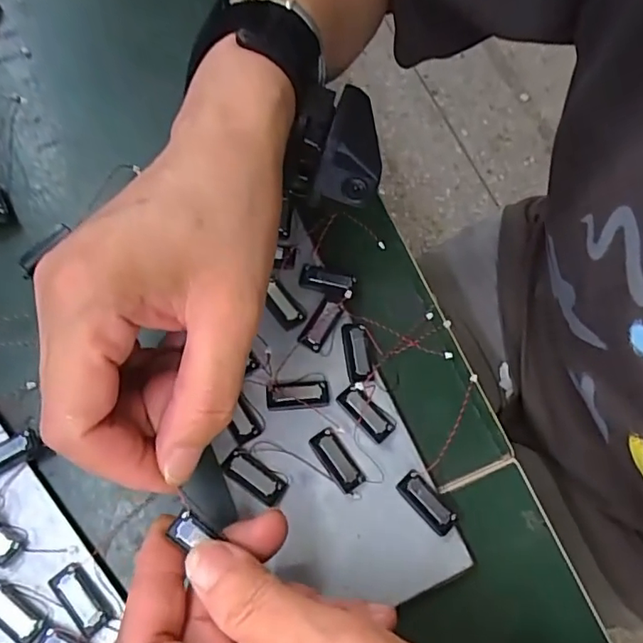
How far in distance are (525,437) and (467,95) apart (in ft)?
3.246

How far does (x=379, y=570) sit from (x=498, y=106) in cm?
128.1

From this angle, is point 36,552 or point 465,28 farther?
point 465,28

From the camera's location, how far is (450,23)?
12.52 inches

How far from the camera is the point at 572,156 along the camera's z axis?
0.313 metres

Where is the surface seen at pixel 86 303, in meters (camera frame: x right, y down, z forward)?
(-0.068, -0.005, 0.161)

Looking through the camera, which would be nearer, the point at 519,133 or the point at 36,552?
the point at 36,552

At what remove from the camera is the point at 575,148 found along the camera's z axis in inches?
12.11

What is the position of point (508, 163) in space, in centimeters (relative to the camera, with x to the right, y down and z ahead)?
(40.3, -33.9, 119.5)

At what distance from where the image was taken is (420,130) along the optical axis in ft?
3.966

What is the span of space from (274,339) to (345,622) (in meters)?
0.132

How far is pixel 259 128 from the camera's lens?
200 millimetres

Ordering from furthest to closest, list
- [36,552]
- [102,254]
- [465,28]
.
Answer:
[465,28]
[36,552]
[102,254]

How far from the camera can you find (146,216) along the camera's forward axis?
174 millimetres

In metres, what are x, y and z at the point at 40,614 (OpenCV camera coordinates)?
(-0.109, 0.114, 0.216)

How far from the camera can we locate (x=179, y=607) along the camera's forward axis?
0.176 meters

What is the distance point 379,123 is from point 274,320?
1045 millimetres

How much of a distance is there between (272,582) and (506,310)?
311mm

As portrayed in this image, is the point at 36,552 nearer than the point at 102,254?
No

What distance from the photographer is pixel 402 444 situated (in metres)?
0.247

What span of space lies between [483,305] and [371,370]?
0.679 feet

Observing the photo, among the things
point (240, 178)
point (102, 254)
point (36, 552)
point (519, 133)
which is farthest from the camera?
point (519, 133)

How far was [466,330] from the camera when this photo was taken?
1.374 ft
